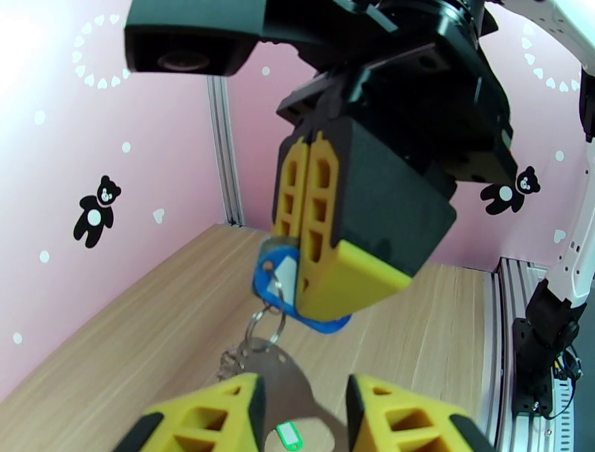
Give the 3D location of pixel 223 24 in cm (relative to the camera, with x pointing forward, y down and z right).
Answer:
(6.6, -5.5, -2.2)

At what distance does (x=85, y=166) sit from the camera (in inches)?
18.98

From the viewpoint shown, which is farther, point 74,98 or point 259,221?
point 259,221

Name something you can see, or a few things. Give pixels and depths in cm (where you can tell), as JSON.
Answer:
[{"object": "blue key", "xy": [267, 284], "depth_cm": 10.9}, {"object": "keyring", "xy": [279, 372]}]

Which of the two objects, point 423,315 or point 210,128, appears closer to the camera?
point 423,315

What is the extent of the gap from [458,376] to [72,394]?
1.983 feet

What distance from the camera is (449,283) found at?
554 mm

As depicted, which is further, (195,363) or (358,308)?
(195,363)

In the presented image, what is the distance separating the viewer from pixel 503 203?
56.9cm

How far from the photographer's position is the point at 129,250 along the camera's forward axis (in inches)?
24.01

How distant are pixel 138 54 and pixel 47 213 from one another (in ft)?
1.786

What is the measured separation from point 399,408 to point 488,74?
107mm

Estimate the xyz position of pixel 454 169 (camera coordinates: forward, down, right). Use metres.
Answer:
(0.114, -0.026, 0.061)

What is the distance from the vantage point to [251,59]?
69.0 centimetres

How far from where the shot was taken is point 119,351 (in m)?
0.439

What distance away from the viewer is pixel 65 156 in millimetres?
435

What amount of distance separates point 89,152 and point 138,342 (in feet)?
1.233

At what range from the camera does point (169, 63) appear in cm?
8.4
